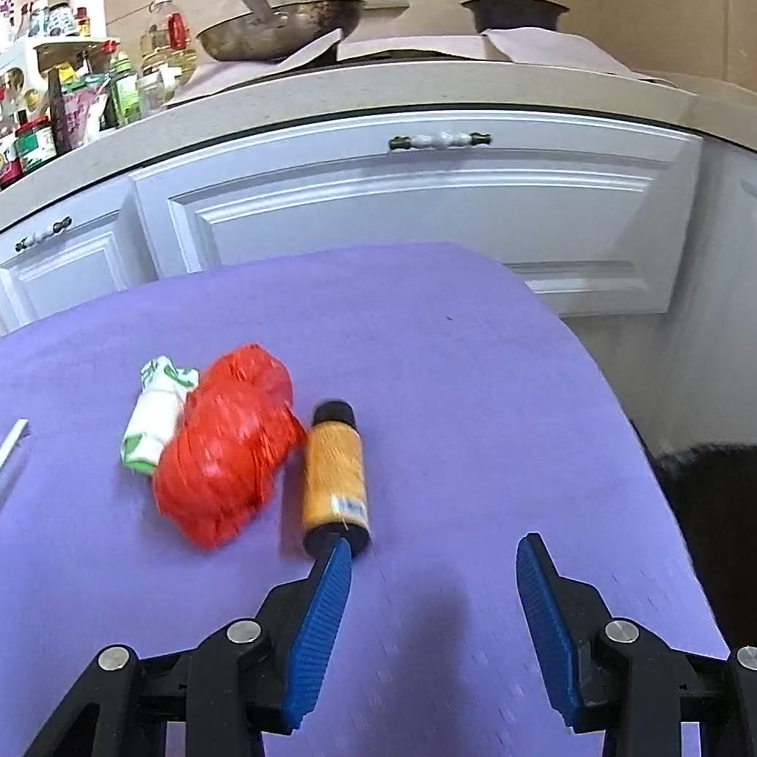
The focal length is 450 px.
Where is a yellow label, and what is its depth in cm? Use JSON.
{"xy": [333, 472], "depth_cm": 15.6}
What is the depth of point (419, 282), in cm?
30.1
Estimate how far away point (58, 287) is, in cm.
49.4
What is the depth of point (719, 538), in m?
0.311
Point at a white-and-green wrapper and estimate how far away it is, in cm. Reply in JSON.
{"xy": [166, 386], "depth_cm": 19.3}
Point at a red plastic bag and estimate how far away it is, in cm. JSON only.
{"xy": [240, 432], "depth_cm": 15.2}
